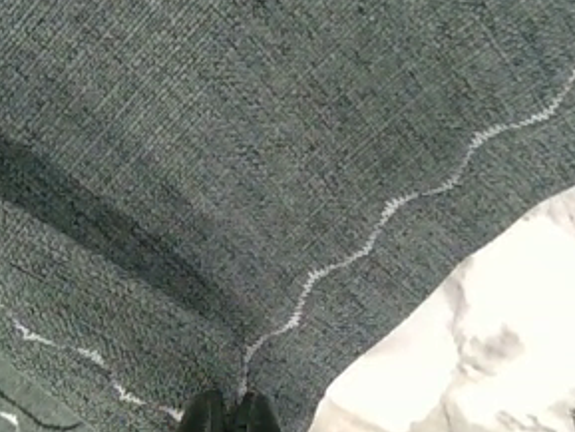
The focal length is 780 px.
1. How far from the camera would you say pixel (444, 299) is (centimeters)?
Roughly 20 centimeters.
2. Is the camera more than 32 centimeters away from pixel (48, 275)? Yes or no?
No.
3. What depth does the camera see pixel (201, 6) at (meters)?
Roughly 0.14 meters.
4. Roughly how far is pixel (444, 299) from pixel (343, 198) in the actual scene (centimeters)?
Roughly 5 centimeters.
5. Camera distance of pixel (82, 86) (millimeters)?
Roughly 148 millimeters.
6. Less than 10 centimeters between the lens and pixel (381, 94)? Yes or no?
No.
